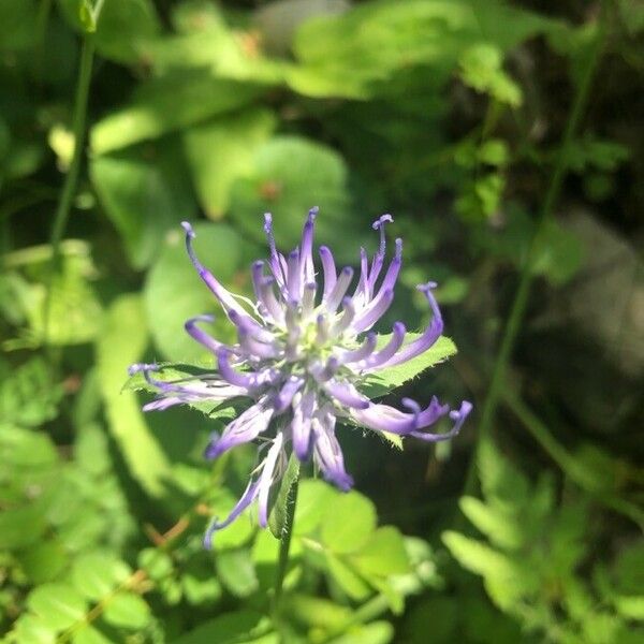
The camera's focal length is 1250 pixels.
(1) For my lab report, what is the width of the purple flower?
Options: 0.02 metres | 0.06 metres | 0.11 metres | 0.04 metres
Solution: 0.04 metres
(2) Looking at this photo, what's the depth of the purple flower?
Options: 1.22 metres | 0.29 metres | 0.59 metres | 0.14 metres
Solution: 0.14 metres
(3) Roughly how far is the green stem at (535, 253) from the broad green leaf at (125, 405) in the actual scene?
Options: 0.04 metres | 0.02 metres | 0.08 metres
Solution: 0.08 metres
